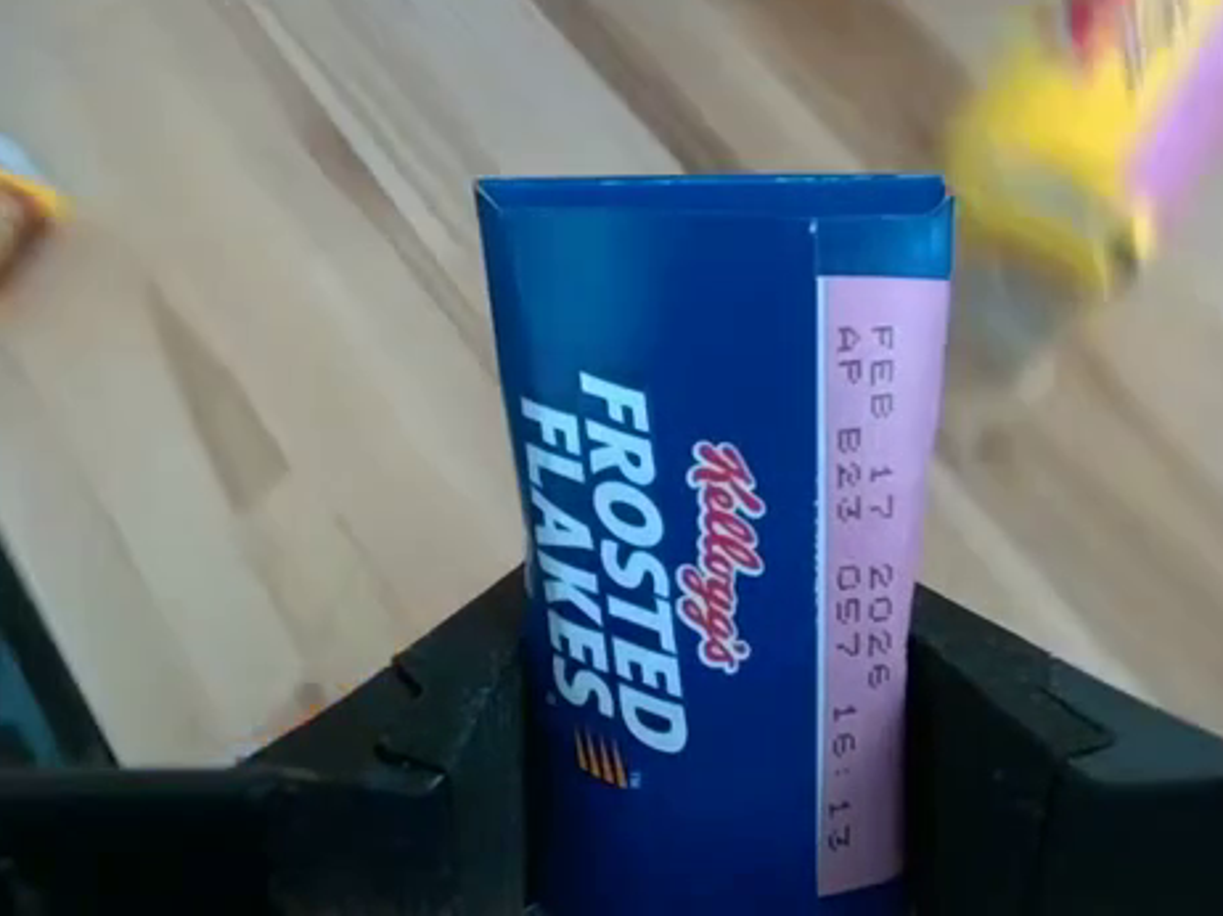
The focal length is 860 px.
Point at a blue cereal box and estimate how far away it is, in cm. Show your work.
Location: (721, 305)
Opposite edges: (530, 545), (919, 545)
Size in pixels = 919 − 530 = 389 px
Physical size ≈ 3.5 cm
Depth = focal length × physical size / size in pixels = 860 × 3.5 / 389 = 7.7 cm
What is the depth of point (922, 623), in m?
0.083
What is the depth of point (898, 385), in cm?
7.3
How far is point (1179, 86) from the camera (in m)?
0.139
